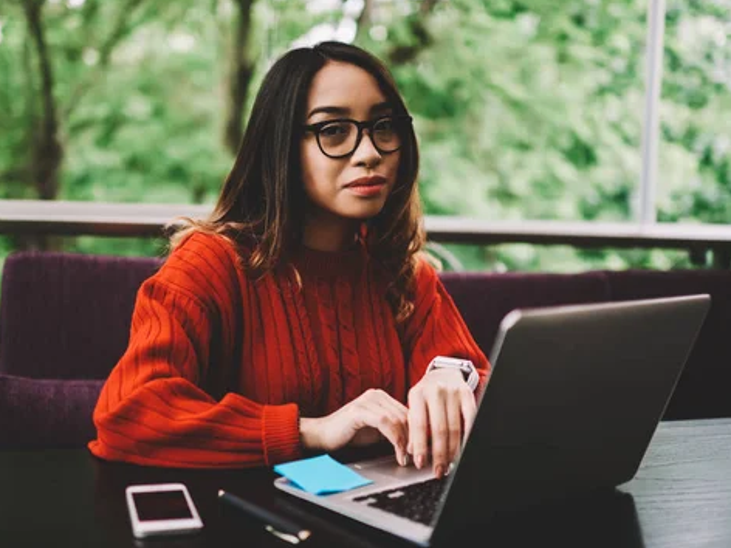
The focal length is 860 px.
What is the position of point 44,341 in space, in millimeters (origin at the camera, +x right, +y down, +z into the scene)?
(-664, 139, 1759)

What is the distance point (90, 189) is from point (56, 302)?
86.8 inches

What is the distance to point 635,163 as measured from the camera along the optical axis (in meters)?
4.23

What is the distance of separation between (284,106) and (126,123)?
2.72 metres

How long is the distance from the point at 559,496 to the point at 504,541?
0.38 ft

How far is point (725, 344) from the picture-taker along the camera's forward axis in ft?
7.55

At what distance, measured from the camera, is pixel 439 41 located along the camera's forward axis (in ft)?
13.3

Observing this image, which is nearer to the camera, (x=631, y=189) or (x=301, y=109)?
(x=301, y=109)

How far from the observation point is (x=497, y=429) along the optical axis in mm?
760

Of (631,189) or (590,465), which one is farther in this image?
(631,189)

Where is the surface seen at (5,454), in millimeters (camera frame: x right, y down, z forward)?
(-470, 235, 1110)

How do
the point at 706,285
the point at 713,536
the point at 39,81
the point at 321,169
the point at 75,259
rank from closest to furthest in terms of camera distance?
the point at 713,536 < the point at 321,169 < the point at 75,259 < the point at 706,285 < the point at 39,81

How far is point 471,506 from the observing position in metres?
0.81

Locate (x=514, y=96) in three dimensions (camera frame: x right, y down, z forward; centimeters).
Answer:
(73, -86, 418)

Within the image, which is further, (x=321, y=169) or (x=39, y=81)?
(x=39, y=81)

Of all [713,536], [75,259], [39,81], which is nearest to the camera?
[713,536]

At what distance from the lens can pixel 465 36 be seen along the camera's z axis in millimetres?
4063

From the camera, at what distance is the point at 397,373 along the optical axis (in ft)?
4.94

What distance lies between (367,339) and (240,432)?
0.43 meters

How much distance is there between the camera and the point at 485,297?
82.5 inches

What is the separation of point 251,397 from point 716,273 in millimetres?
1488

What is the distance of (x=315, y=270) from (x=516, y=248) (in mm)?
2647

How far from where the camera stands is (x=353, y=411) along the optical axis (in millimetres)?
1080
